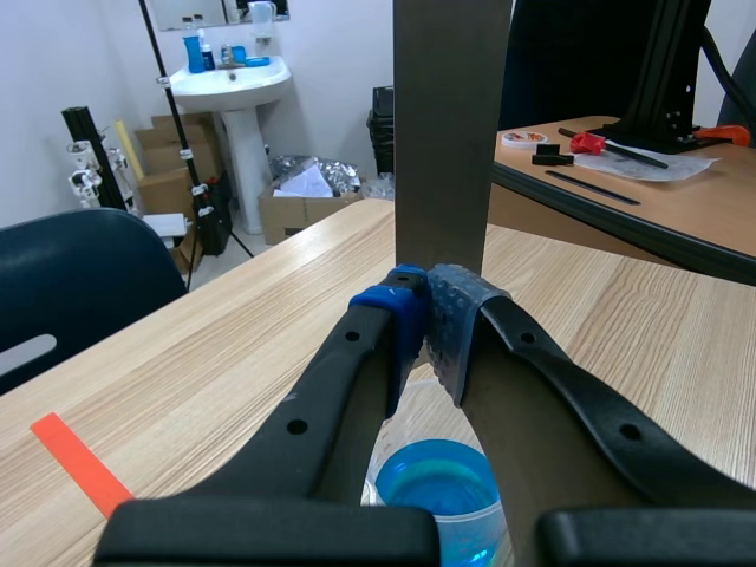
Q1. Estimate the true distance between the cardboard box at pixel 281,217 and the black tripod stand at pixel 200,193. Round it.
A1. 42 cm

